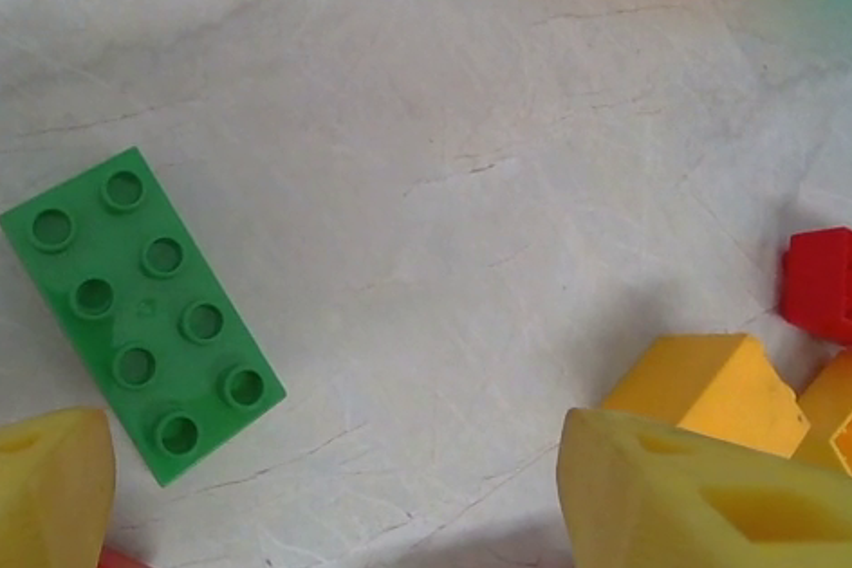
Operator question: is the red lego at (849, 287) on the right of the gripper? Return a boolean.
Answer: true
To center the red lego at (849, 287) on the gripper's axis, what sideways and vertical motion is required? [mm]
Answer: right: 166mm, down: 57mm
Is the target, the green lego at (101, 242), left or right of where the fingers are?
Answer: left
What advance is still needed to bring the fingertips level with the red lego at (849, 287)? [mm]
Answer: 119mm
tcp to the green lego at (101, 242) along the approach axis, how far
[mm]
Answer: 55mm
